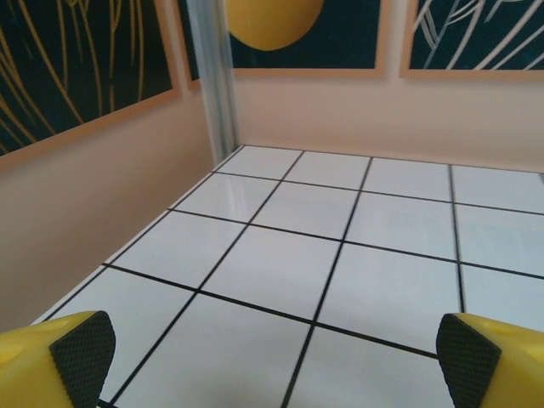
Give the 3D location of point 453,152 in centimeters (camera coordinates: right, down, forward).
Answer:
(25.3, -7.4, 46.1)

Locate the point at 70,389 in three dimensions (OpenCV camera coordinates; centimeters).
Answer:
(-4.6, 4.2, 7.6)

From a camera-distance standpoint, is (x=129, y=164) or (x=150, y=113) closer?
(x=129, y=164)

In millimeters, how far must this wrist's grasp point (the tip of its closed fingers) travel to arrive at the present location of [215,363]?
153

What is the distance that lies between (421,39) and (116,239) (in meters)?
0.44

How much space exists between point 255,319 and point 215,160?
0.36 m

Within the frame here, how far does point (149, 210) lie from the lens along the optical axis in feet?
1.39

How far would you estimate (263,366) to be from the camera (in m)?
0.22

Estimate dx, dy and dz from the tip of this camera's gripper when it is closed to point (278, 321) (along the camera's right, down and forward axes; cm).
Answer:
(0.5, 5.2, 15.6)

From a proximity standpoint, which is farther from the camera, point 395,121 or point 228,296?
point 395,121

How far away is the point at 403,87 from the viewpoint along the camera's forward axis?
0.45 m

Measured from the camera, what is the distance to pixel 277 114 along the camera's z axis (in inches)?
20.98

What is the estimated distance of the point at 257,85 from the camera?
0.52 meters

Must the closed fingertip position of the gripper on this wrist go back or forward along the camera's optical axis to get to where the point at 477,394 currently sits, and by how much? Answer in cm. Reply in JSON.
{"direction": "back", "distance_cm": 1.7}

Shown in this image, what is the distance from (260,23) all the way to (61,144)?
1.038 feet

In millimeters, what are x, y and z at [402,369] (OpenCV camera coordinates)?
(83, 103, 210)

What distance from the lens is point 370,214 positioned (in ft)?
1.18

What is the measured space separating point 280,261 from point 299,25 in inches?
13.23

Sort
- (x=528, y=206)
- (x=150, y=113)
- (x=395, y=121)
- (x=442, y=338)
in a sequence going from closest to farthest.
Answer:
(x=442, y=338) < (x=528, y=206) < (x=150, y=113) < (x=395, y=121)

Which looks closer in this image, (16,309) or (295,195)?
(16,309)

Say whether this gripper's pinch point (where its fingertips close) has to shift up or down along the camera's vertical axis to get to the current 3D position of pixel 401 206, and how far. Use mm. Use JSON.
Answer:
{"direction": "up", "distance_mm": 33}

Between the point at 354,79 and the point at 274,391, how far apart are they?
0.41 meters

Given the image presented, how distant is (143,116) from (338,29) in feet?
0.91

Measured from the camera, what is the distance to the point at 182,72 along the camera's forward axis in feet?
1.55

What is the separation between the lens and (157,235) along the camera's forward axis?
354mm

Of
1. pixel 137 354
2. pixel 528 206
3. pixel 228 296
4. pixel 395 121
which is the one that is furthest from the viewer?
pixel 395 121

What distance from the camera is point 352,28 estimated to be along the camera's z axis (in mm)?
435
